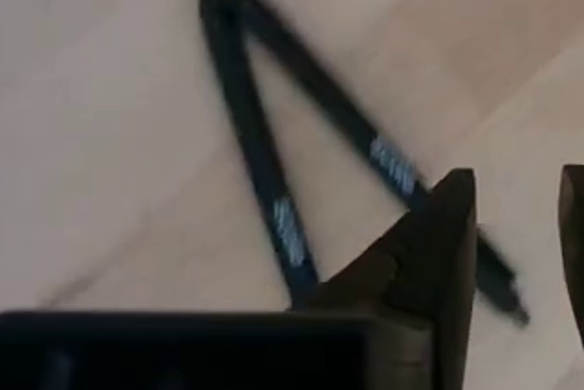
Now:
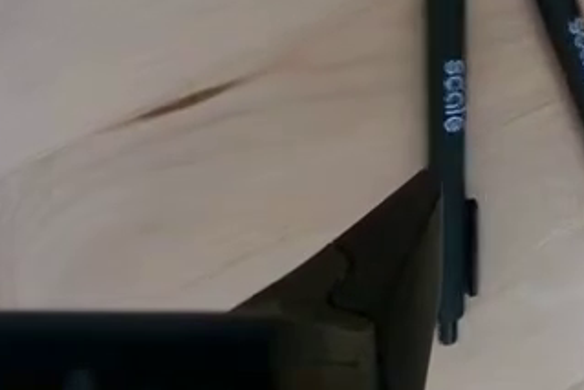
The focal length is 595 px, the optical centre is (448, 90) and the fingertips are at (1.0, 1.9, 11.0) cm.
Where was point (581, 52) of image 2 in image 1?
[389, 168]
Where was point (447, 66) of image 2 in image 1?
[276, 204]
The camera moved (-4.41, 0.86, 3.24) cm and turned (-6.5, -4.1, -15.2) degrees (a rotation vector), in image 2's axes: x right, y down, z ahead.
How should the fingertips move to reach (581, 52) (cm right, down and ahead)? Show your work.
In image 1: (389, 168)
Lens distortion: small
With the camera's turn undone = (389, 168) rotated by (6.5, 4.1, 15.2) degrees = (422, 88)
Disparity in x = 422 - 581 = -159 px
Pixels from centre = 422 - 448 = -26 px
Depth = (focal length * move right - pixels from centre * move ahead) / disparity = (595 * (-4.41) - (-26) * 3.24) / (-159) = (-2623.95 - (-84.24)) / (-159) = -2539.71 / (-159) = 16.0 cm
Right of the camera = (x - centre x) * depth / focal length = (581 - 448) * 16.0 / 595 = 3.6 cm
Down from the camera = (y - centre y) * depth / focal length = (52 - 90) * 16.0 / 595 = -1.0 cm
Offset = (right, down, depth) - fingertips = (3.6, -1.0, 16.0) - (1.0, 1.9, 11.0) = (2.6, -2.9, 5.0) cm
Would closing now pinch that exact spot? no
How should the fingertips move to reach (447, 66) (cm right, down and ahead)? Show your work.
In image 1: (276, 204)
Lens distortion: small
With the camera's turn undone = (276, 204) rotated by (6.5, 4.1, 15.2) degrees = (308, 93)
Disparity in x = 308 - 447 = -139 px
Pixels from centre = 308 - 448 = -140 px
Depth = (focal length * move right - pixels from centre * move ahead) / disparity = (595 * (-4.41) - (-140) * 3.24) / (-139) = (-2623.95 - (-453.6)) / (-139) = -2170.35 / (-139) = 15.6 cm
Right of the camera = (x - centre x) * depth / focal length = (447 - 448) * 15.6 / 595 = 0.0 cm
Down from the camera = (y - centre y) * depth / focal length = (66 - 90) * 15.6 / 595 = -0.6 cm
Offset = (right, down, depth) - fingertips = (0.0, -0.6, 15.6) - (1.0, 1.9, 11.0) = (-1.0, -2.5, 4.6) cm
Would closing now pinch that exact spot? no
